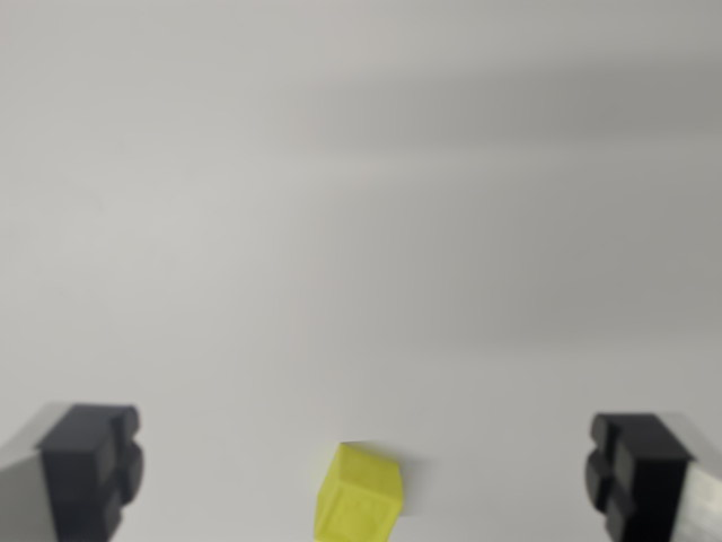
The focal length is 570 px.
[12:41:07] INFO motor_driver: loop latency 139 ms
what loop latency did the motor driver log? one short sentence the motor driver logged a loop latency of 139 ms.
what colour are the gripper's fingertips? black or dark grey
In this picture, how far from the camera is the plain white table @ x=361, y=204? 17.2 inches.
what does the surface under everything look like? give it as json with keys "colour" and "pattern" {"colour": "light grey", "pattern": "plain"}
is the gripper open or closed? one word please open
